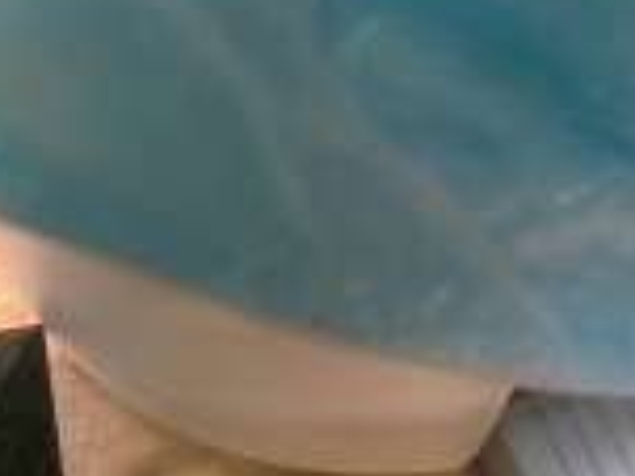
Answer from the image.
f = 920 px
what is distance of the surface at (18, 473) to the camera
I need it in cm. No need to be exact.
8 centimeters

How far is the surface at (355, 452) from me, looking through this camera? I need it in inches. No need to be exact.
4 inches

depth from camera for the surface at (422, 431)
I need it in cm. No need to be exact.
9 centimeters

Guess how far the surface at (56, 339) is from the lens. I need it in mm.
107 millimeters

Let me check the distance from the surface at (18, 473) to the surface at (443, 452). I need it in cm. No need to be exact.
4 centimeters

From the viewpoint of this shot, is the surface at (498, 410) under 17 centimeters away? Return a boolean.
True

